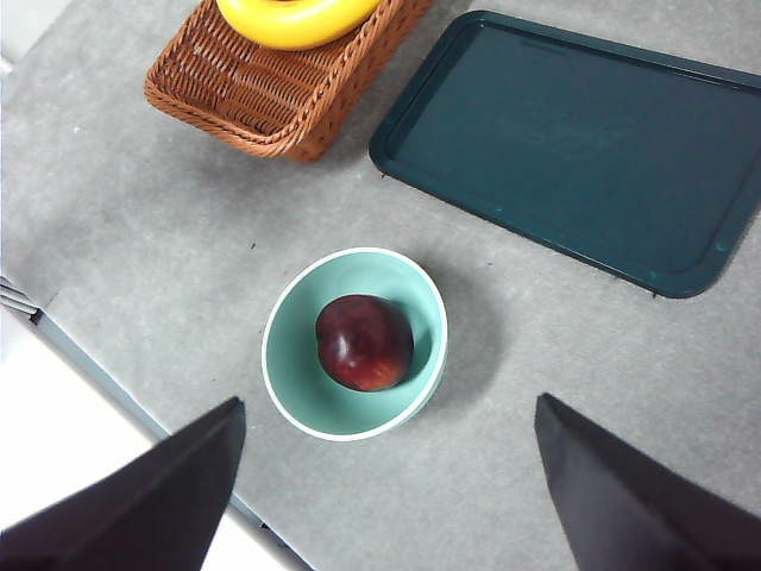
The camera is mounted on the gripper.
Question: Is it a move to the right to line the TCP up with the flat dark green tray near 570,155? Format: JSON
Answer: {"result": true}

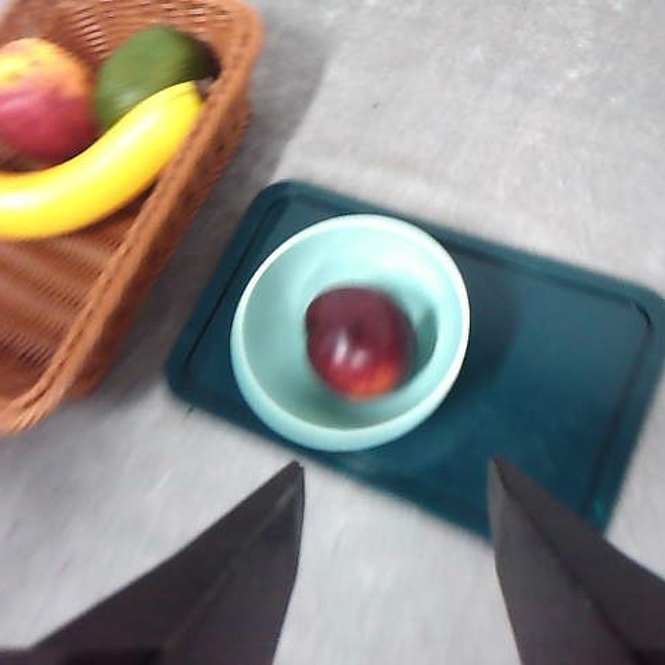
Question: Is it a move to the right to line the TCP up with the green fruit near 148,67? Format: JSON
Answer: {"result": false}

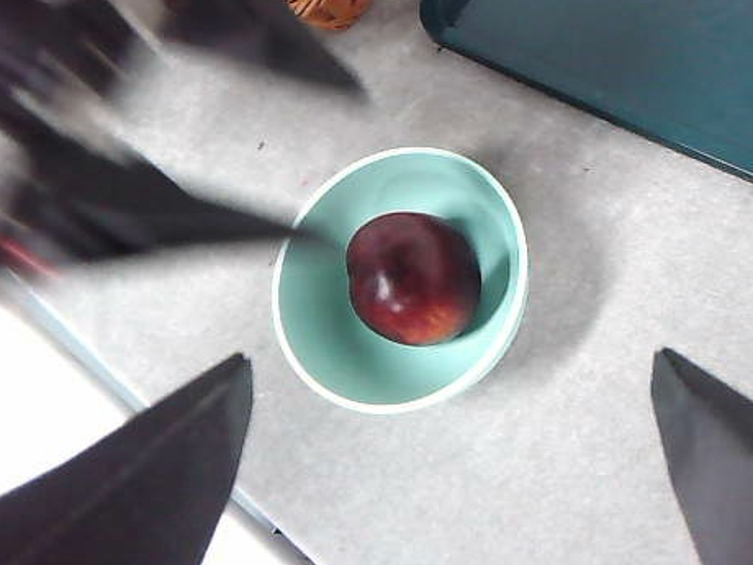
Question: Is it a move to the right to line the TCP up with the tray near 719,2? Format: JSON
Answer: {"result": true}

